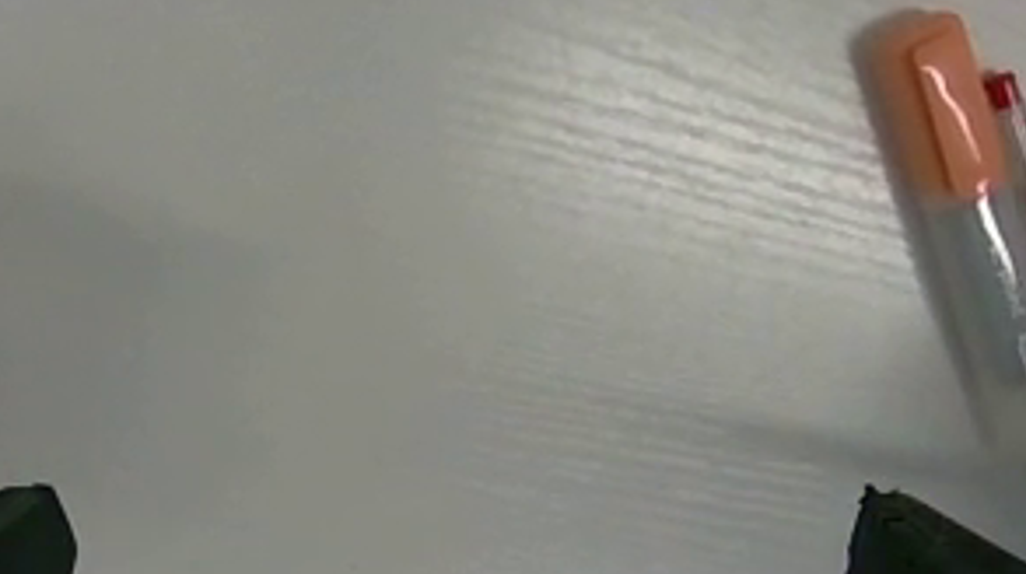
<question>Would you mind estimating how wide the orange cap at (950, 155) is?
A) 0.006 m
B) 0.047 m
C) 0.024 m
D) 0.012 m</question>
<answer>C) 0.024 m</answer>
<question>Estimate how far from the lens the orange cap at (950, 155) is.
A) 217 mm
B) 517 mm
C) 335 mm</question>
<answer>C) 335 mm</answer>
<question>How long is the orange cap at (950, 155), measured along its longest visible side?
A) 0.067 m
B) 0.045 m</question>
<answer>B) 0.045 m</answer>
